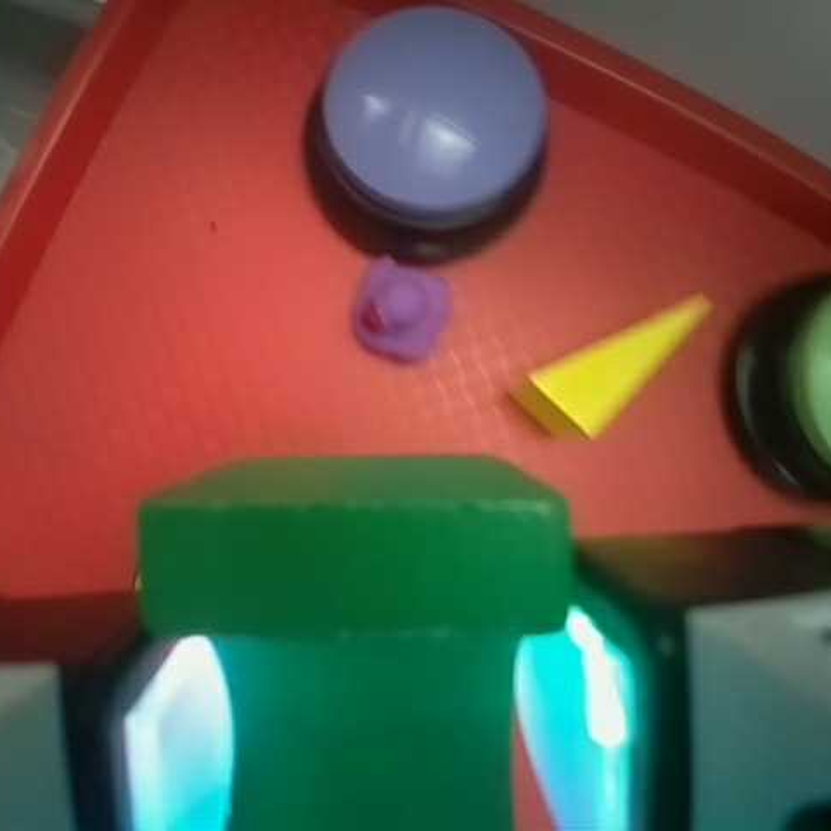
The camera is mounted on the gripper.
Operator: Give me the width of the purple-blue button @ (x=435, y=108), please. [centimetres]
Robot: roughly 7.0 centimetres
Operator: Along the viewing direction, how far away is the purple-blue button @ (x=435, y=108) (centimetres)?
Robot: I'd estimate 17.1 centimetres.
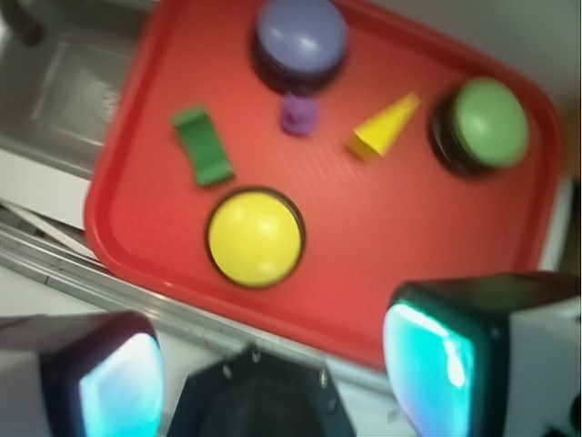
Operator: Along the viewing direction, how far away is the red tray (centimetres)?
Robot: I'd estimate 26.7 centimetres.
